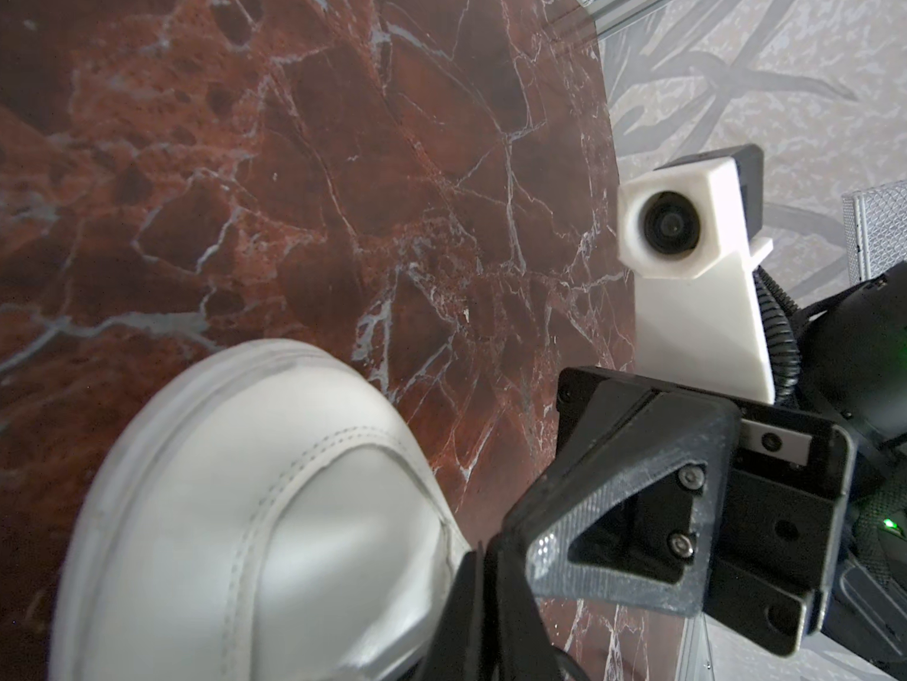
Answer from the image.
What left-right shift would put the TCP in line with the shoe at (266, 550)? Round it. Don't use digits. Left by four centimetres.
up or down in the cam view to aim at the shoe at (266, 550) Up.
